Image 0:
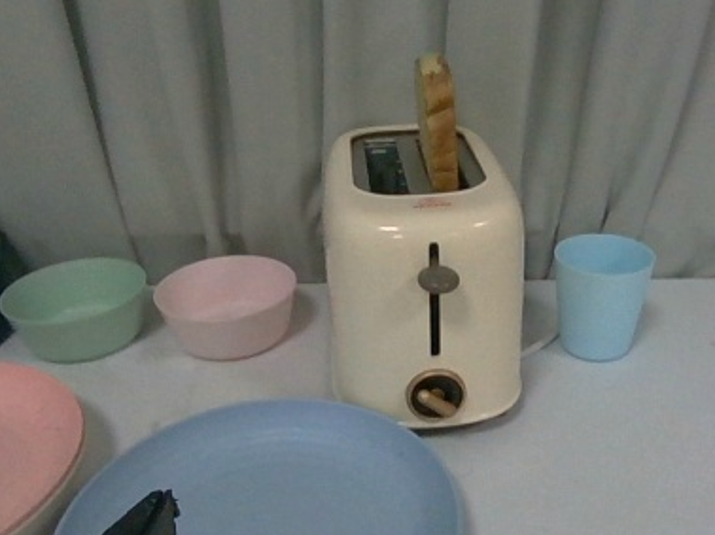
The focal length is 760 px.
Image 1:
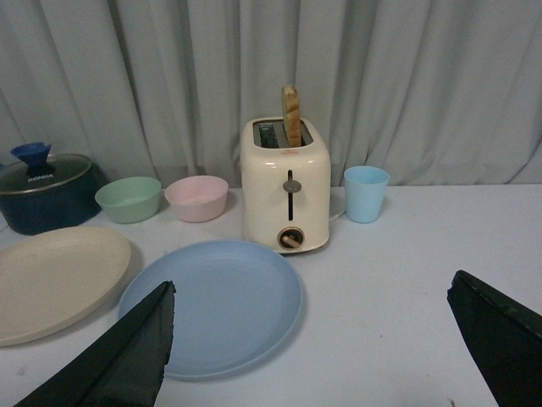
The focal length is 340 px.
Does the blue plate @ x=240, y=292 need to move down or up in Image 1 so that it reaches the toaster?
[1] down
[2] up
[2]
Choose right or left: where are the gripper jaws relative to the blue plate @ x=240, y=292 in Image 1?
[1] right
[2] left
[1]
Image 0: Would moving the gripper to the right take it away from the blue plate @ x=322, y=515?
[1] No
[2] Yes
[2]
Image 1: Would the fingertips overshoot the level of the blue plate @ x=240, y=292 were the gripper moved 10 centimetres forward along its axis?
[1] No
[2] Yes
[1]
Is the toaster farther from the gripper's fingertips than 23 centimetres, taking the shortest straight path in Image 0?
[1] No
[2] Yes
[2]
